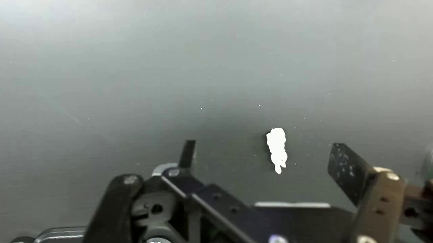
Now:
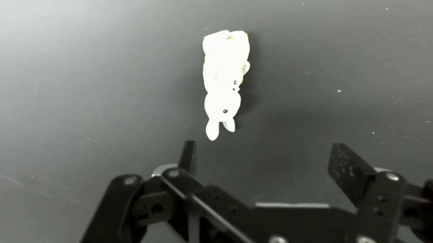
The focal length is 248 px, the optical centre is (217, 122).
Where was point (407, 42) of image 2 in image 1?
[288, 89]
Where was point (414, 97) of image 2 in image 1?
[290, 114]
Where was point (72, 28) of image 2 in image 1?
[144, 48]
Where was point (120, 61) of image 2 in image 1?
[162, 69]
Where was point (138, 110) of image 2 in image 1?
[163, 94]
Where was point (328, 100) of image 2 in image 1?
[254, 108]
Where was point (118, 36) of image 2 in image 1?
[165, 58]
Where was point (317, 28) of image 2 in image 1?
[253, 75]
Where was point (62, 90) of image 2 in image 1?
[127, 76]
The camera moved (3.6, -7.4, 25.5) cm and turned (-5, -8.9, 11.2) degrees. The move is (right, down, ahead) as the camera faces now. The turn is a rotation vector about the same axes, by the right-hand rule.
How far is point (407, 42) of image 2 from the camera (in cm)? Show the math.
Match in image 1: (288, 89)
Lens distortion: small
With the camera's turn undone = (288, 89) rotated by (5, 8.9, -11.2) degrees = (323, 46)
Shift in x = 323 - 407 = -84 px
Pixels from centre = 323 - 217 = 106 px
Depth = (focal length * move right - pixels from centre * move ahead) / shift = (248 * 3.6 - 106 * 25.5) / (-84) = (892.8 - 2703) / (-84) = -1810.2 / (-84) = 21.6 cm
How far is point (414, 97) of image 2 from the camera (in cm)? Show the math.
Match in image 1: (290, 114)
Lens distortion: small
With the camera's turn undone = (290, 114) rotated by (5, 8.9, -11.2) degrees = (330, 72)
Shift in x = 330 - 414 = -84 px
Pixels from centre = 330 - 217 = 113 px
Depth = (focal length * move right - pixels from centre * move ahead) / shift = (248 * 3.6 - 113 * 25.5) / (-84) = (892.8 - 2881.5) / (-84) = -1988.7 / (-84) = 23.7 cm
